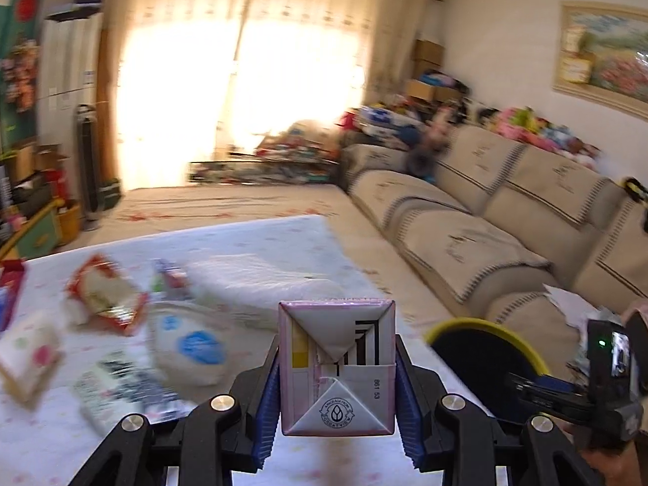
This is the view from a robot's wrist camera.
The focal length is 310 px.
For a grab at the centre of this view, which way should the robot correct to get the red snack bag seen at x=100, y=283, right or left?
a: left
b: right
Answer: a: left
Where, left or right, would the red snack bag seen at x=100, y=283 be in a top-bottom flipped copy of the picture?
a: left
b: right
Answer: a: left
